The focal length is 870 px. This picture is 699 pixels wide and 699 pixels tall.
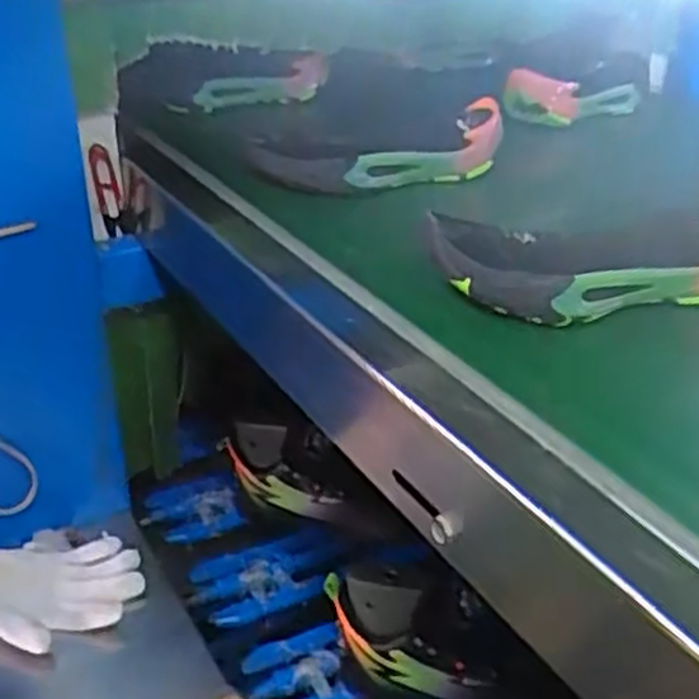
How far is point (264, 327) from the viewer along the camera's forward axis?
614mm

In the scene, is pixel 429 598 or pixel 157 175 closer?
pixel 429 598

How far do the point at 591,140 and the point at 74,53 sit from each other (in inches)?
23.44

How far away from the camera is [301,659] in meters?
0.818

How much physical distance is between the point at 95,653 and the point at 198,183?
1.448 ft

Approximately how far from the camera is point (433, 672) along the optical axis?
0.743 m

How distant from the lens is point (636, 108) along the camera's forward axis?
1.011 m

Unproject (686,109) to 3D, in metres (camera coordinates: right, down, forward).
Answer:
(0.412, -0.292, 1.058)

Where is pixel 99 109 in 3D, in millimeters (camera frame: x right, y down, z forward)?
(-226, -217, 798)

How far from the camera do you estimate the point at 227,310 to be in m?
0.669

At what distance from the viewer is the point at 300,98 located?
3.280 feet

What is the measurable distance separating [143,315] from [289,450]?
210mm

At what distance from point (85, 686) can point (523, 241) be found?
21.80 inches

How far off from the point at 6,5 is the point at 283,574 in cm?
59.1

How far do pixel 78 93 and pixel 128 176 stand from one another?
0.084 metres

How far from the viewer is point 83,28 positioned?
0.755 m

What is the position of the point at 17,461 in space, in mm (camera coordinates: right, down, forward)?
(-327, 110, 868)

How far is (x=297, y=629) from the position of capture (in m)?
0.872

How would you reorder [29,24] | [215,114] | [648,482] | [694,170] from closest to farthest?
[648,482] → [29,24] → [215,114] → [694,170]

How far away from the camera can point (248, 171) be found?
781 millimetres

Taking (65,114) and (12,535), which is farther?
(12,535)

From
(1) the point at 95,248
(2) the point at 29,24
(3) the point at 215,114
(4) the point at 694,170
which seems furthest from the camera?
(4) the point at 694,170

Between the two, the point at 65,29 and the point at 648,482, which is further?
the point at 65,29
